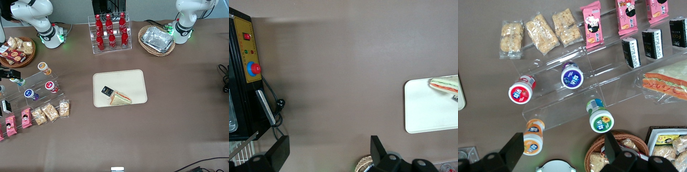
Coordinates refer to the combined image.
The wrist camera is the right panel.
(1) Say the depth of the green gum seen at <601, 119>. Tell me briefly.
Solution: About 12.4in from the camera.
(2) How far into the scene is the point at <544, 48>, counting from the camera? Tell me briefly.
Solution: Close to 16.8in.
(3) How far off is the point at <581, 156> from whoever took this picture? Answer in a sentence.
Solution: It's roughly 25.8in from the lens.
(4) If I'm looking through this camera, how far away is the point at <621, 163>? Tell me briefly.
Solution: 3.4in or so.
(5) I want to know how far the point at <599, 160> is from the camera. Answer in a sentence.
Solution: Its depth is about 23.8in.
(6) Estimate, in the real 3D scene, the distance from the point at <599, 160> to the green gum seen at <601, 119>. Answer in a sentence.
Solution: The distance is about 15.2in.
(7) The point at <491, 31> to the point at <544, 48>, how far? Answer in a sentence.
Solution: My estimate is 7.3in.
(8) How far is the point at <581, 156> from the point at <621, 163>? Tell me briefly.
Solution: Around 25.1in, point to point.
